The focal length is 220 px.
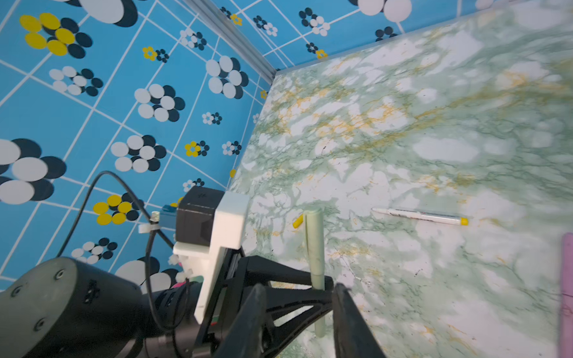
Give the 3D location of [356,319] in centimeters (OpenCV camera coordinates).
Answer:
(2.1, 4.0, 6.7)

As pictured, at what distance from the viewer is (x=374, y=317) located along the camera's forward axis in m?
0.31

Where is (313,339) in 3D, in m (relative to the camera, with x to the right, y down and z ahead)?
(0.044, 0.242, 0.359)

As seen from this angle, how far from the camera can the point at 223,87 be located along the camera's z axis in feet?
2.29

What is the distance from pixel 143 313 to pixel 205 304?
0.06 metres

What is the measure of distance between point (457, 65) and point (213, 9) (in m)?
0.63

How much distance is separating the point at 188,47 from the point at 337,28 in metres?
0.41

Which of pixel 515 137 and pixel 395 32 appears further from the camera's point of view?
pixel 395 32

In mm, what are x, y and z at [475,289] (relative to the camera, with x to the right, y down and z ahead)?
(224, 122, 255)

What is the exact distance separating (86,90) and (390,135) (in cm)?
64.9

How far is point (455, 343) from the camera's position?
0.25m

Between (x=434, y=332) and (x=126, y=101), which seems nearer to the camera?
(x=434, y=332)

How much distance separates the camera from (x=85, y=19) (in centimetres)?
47.0

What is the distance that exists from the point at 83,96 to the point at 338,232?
60.7 centimetres

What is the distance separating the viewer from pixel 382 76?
0.45m

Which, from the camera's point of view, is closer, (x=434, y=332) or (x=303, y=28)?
(x=434, y=332)

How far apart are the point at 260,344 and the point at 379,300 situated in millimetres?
296

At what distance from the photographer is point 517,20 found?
1.053 feet

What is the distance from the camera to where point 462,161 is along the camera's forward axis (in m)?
0.31

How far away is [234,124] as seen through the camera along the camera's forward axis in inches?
29.10

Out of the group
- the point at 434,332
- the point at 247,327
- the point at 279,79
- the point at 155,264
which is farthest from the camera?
the point at 279,79

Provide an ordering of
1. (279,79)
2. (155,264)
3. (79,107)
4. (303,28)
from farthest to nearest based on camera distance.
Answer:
1. (279,79)
2. (155,264)
3. (303,28)
4. (79,107)

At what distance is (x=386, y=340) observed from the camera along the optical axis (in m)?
0.30
